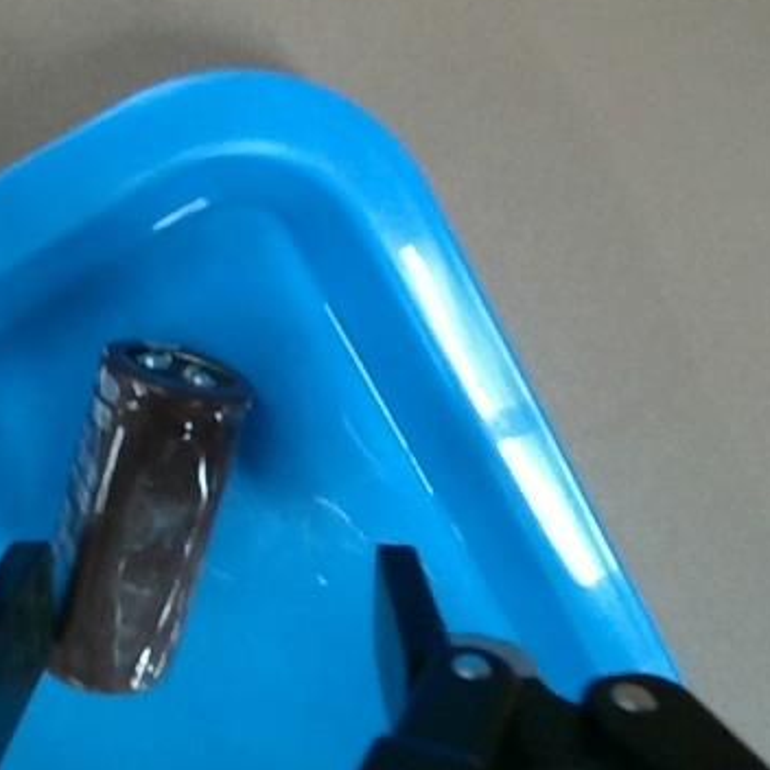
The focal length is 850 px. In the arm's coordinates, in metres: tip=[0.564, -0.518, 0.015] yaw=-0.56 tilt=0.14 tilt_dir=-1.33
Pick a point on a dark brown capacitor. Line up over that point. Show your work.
Dark brown capacitor: at (167, 412)
Going straight down, the gripper lands at: (208, 563)
Error right in the image ~ -0.007 m
Error up in the image ~ 0.044 m
Image right, in the arm's axes = (cos(yaw), sin(yaw)) = (cos(-0.56), sin(-0.56)) = (0.847, -0.531)
Image up, in the arm's axes = (-sin(yaw), cos(yaw)) = (0.531, 0.847)
Move = error right * image right + error up * image up = -0.007 * (0.847, -0.531) + 0.044 * (0.531, 0.847) = (0.017, 0.041) m
Goal = tip + move = (0.564, -0.518) + (0.017, 0.041) = (0.581, -0.477) m
Distance to move = sqrt(0.017**2 + 0.041**2) = 0.044 m
Lined up already (within 0.02 m)? 0.044 >= 0.02, so no
